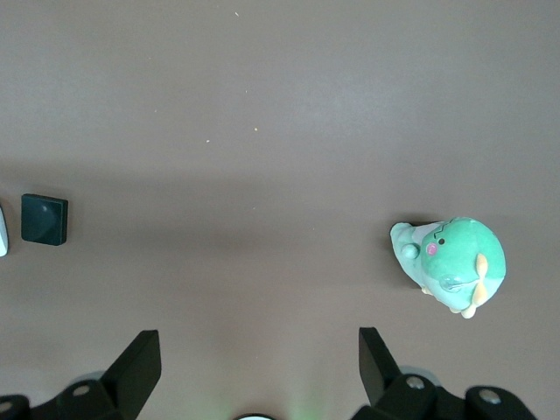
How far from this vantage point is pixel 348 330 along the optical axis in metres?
0.637

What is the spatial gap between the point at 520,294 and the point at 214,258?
0.561m

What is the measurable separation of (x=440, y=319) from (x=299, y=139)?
16.67 inches

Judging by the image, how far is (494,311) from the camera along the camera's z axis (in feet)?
2.041

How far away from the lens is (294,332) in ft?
2.104

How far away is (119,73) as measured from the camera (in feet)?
1.802

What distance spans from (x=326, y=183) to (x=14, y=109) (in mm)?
543

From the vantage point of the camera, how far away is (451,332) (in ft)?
2.078

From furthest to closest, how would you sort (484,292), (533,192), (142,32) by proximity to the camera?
(533,192), (142,32), (484,292)

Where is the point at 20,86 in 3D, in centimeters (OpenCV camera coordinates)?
(-43.5, -20.8, 55.8)

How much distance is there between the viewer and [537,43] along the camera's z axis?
1.716ft

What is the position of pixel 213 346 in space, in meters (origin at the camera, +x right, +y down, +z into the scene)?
(-0.133, 0.262, 0.652)

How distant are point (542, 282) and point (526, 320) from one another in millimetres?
79

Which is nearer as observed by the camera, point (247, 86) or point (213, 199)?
point (247, 86)

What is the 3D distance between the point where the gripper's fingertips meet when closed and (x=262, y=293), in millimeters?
471

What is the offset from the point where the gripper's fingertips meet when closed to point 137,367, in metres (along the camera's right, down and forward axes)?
(-0.043, -0.001, -0.038)

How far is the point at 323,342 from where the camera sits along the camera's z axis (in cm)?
64.4

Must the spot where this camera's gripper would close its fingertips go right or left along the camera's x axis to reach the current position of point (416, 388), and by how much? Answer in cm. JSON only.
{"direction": "right", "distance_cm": 5.1}

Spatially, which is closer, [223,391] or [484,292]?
[484,292]

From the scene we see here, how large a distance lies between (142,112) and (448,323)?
26.18 inches

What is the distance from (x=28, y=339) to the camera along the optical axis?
2.164 feet

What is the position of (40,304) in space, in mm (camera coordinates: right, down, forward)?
(-463, 178, 643)

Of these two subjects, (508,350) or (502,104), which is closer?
(502,104)

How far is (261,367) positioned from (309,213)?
0.320m

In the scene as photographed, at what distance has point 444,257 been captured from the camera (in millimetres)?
435

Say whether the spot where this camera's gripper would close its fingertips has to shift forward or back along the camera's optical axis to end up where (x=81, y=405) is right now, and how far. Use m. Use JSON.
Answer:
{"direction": "back", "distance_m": 0.067}

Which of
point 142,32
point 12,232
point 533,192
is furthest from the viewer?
point 12,232
